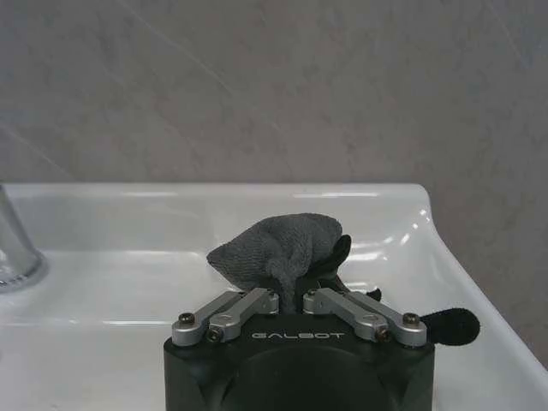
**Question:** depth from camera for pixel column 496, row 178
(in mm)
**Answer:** It's 353 mm away.

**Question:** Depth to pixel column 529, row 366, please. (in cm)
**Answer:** 19.5 cm.

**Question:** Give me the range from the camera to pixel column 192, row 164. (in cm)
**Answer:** Around 34.0 cm.

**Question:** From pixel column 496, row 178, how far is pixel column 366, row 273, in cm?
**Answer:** Best guess: 18.4 cm.

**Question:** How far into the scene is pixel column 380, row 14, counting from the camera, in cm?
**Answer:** Maybe 27.7 cm.

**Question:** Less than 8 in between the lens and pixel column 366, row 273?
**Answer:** No.

